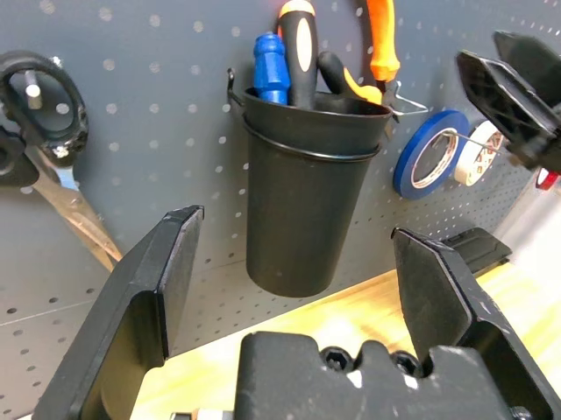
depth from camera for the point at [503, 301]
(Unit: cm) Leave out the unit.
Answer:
51.7
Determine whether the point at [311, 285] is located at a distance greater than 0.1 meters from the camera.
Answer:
yep
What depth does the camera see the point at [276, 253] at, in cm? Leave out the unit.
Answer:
20.4
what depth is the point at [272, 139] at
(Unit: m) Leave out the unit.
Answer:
0.169
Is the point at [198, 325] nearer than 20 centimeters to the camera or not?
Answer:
nope
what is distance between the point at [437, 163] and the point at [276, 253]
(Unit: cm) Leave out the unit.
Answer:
32.6
